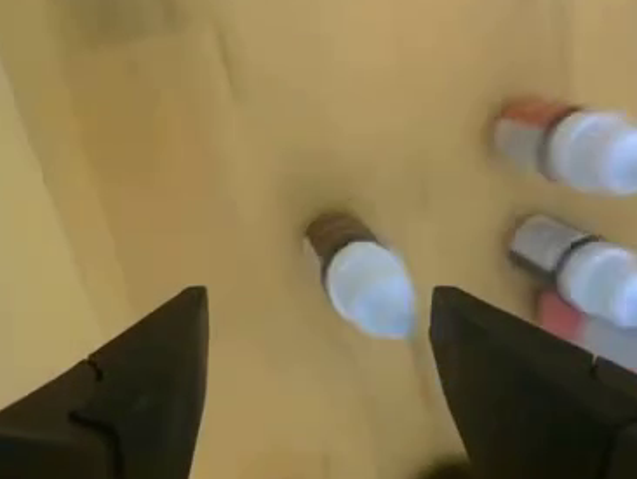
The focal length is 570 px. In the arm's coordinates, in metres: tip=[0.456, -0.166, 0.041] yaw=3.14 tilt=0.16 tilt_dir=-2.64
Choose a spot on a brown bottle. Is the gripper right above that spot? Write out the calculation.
Brown bottle: pixel (357, 272)
Where the gripper would land: (280, 230)
Gap right in the image ≈ 0.012 m
Gap up in the image ≈ 0.001 m
Image right, in the arm's axes = (cos(yaw), sin(yaw)) = (cos(3.14), sin(3.14)) = (-1.000, 0.002)
Image up, in the arm's axes = (-sin(yaw), cos(yaw)) = (-0.002, -1.000)
Move = gap right × image right + gap up × image up = 0.012 × (-1.000, 0.002) + 0.001 × (-0.002, -1.000) = (-0.012, -0.001) m
Target = tip + move = (0.456, -0.166) + (-0.012, -0.001) = (0.444, -0.167) m
Distance to move = √((-0.012)² + (-0.001)²) = 0.012 m
Lined up (within 0.02 m)? 0.012 < 0.02, so yes
